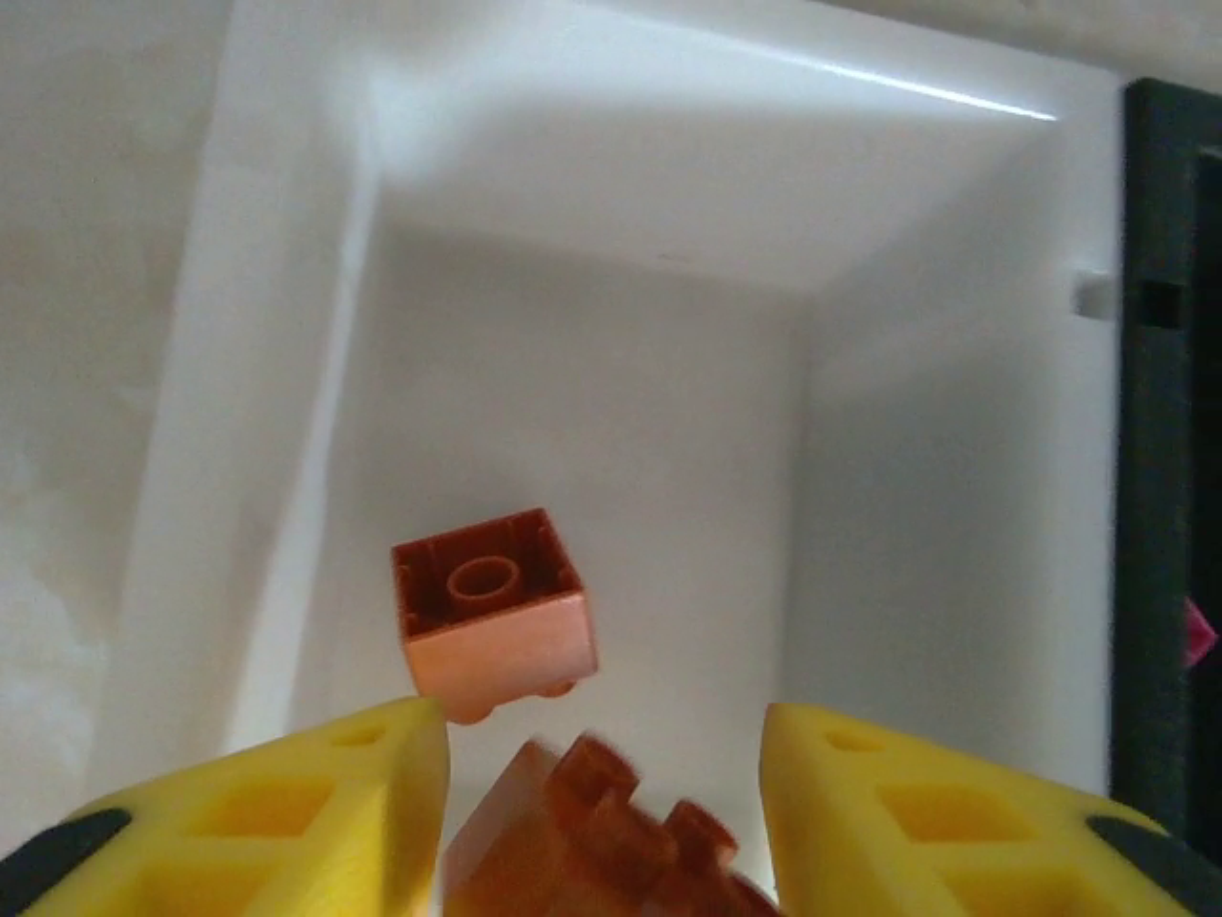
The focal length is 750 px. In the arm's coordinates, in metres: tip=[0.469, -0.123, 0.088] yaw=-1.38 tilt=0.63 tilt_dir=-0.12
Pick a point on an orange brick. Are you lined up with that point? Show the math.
Orange brick: pixel (592, 841)
Where the gripper would land, going straight down: (553, 689)
Error right in the image ≈ -0.005 m (measured parallel to the ground, though from here the point appears right of the landing spot)
Error up in the image ≈ -0.006 m
Image right, in the arm's axes = (cos(yaw), sin(yaw)) = (cos(-1.38), sin(-1.38)) = (0.190, -0.982)
Image up, in the arm's axes = (-sin(yaw), cos(yaw)) = (0.982, 0.190)
Move = error right · image right + error up · image up = -0.005 · (0.190, -0.982) + (-0.006) · (0.982, 0.190) = (-0.007, 0.004) m
New position = tip + move = (0.469, -0.123) + (-0.007, 0.004) = (0.462, -0.119) m
Distance to move = √((-0.007)² + 0.004²) = 0.008 m
Lined up (within 0.02 m)? 0.008 < 0.02, so yes
